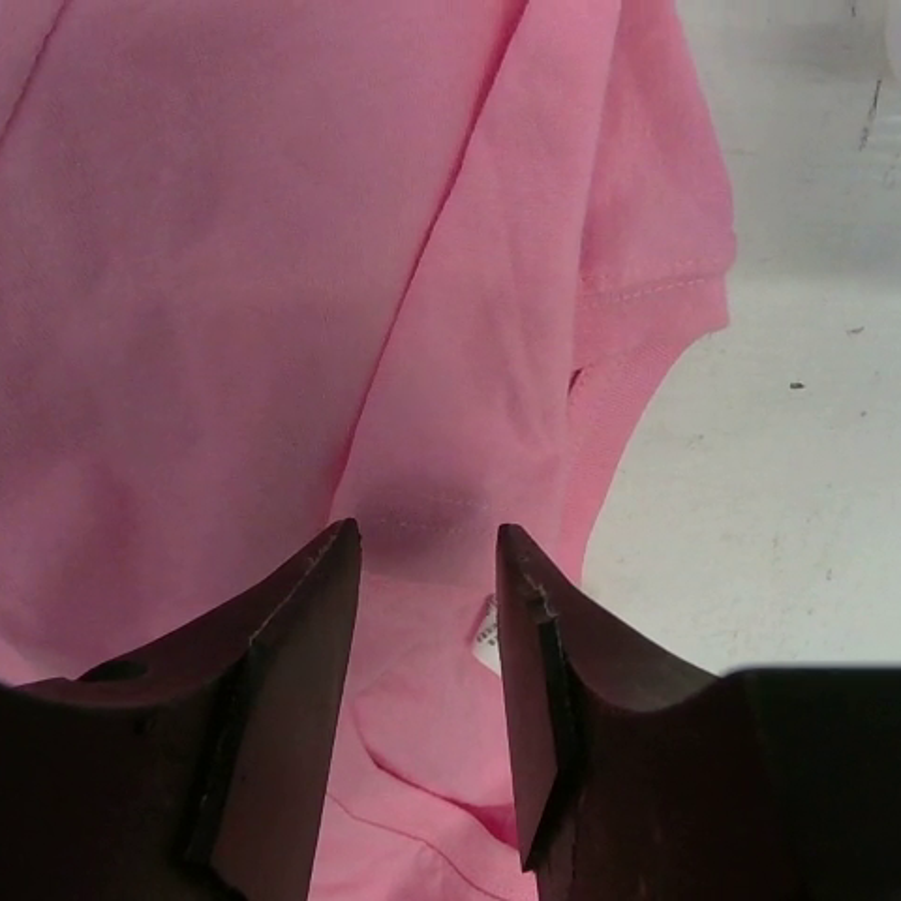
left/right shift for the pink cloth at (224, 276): 39 mm to the left
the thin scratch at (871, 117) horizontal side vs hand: right
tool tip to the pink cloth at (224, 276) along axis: 35 mm
